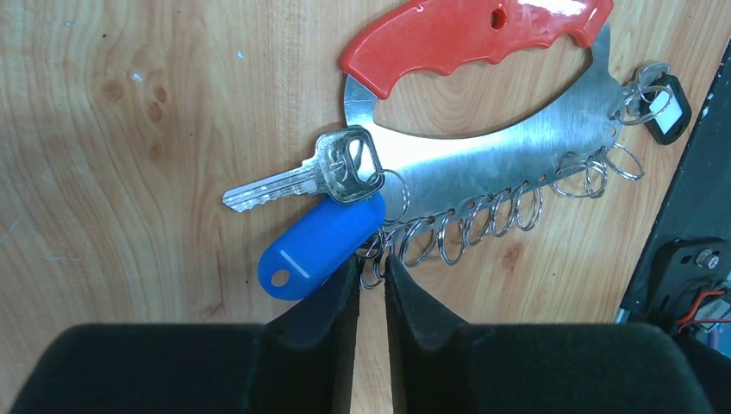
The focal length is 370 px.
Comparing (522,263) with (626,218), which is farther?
(626,218)

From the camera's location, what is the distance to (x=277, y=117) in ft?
0.392

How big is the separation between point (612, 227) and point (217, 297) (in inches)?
8.46

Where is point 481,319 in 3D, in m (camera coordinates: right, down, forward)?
(0.059, 0.059, 0.200)

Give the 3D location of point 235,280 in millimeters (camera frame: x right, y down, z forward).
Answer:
(-49, 25, 135)

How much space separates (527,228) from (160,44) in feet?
0.553

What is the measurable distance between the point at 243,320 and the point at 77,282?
54 mm

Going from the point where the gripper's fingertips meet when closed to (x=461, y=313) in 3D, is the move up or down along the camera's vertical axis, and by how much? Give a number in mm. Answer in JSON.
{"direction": "down", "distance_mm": 34}

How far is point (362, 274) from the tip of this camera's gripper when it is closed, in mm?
9

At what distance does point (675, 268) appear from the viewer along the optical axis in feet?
0.847

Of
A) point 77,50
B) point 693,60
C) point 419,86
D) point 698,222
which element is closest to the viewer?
point 77,50

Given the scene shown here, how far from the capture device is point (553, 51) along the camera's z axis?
15.3 cm

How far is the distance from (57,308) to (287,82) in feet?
0.329

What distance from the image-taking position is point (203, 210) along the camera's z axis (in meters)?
0.121

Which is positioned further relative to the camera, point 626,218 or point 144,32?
point 626,218

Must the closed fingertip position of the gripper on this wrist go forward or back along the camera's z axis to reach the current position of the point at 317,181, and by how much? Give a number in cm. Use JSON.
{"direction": "back", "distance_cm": 2.4}

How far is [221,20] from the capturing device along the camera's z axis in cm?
10.4

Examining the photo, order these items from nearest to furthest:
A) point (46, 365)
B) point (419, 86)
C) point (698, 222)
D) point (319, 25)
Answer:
point (46, 365) < point (319, 25) < point (419, 86) < point (698, 222)

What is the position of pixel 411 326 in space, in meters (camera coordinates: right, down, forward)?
(0.008, 0.023, 0.074)

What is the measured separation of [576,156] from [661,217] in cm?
11.1

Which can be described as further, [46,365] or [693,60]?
[693,60]

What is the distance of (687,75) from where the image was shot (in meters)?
0.193

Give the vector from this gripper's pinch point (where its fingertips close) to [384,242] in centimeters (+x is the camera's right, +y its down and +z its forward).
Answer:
(0.6, -0.6, 0.1)

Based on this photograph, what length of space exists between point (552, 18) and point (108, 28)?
147 mm

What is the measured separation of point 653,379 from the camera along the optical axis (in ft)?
0.102

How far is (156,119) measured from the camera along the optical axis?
0.349 ft

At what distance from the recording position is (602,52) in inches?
6.30
